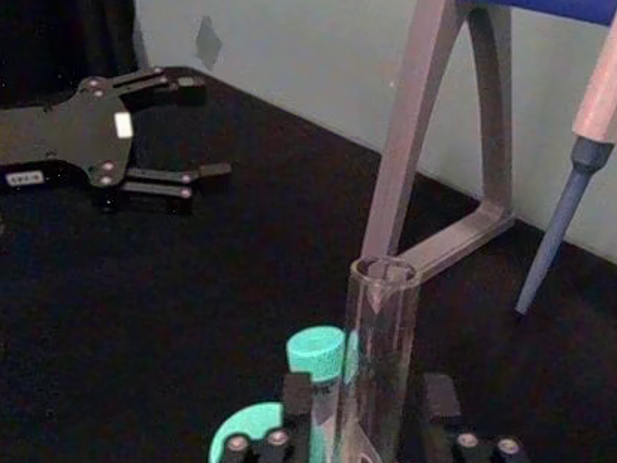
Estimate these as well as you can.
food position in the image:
Not in frame
